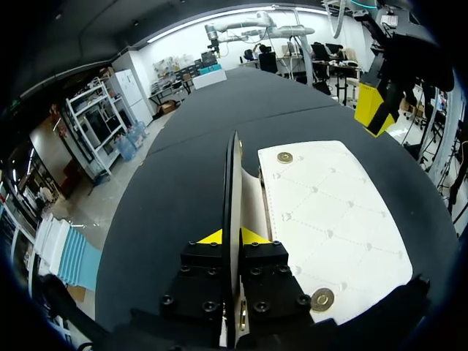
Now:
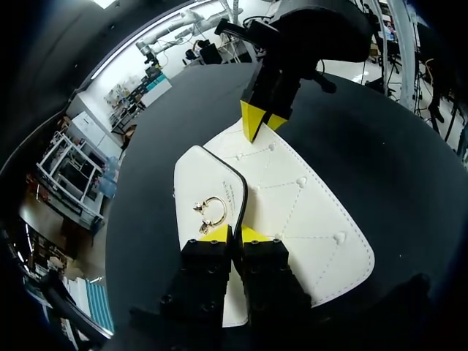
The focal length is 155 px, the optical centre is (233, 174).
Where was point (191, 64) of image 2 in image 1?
[246, 64]
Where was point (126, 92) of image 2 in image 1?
[175, 67]
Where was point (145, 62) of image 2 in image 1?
[208, 46]
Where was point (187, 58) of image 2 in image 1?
[245, 57]
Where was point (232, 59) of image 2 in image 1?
[287, 74]
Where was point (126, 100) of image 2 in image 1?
[173, 74]
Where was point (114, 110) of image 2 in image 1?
[158, 80]
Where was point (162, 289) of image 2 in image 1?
hidden
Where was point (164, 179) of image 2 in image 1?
[210, 173]
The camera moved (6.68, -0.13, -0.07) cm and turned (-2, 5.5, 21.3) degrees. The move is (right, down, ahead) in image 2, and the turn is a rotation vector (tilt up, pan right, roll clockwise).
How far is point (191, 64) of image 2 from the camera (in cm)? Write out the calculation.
Match in image 1: (246, 64)
Lens distortion: too large to triangulate
Depth by eye ≈ 375.8 cm
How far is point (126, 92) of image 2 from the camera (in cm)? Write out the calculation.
Match in image 1: (175, 67)
Lens distortion: too large to triangulate
Depth by eye ≈ 353.7 cm
